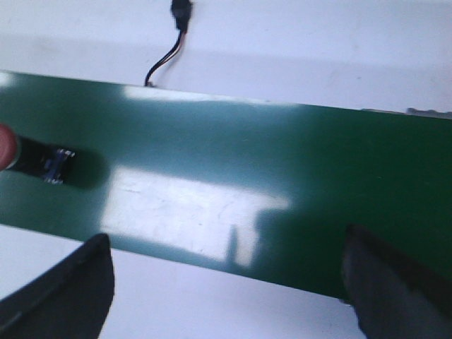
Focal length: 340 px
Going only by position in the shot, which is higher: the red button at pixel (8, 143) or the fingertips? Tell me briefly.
In the shot, the red button at pixel (8, 143) appears higher than the fingertips.
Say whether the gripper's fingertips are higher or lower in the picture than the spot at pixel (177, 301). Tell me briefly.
In the picture, the gripper's fingertips appear higher than the spot at pixel (177, 301).
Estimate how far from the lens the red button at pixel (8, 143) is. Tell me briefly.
The distance from the camera to the red button at pixel (8, 143) is 0.241 meters.
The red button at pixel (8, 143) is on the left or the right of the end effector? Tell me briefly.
With the gripper as reference, the red button at pixel (8, 143) sits to the left.
